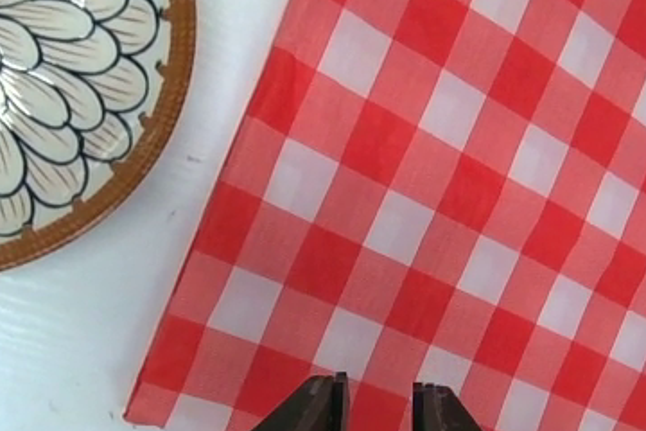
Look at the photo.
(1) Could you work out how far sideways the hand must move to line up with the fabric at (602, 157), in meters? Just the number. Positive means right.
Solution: 0.115
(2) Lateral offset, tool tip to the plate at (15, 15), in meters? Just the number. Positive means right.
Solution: -0.151
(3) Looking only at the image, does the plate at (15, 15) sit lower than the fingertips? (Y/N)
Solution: N
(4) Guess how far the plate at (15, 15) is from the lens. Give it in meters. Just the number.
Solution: 0.280
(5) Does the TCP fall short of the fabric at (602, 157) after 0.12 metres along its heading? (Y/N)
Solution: Y
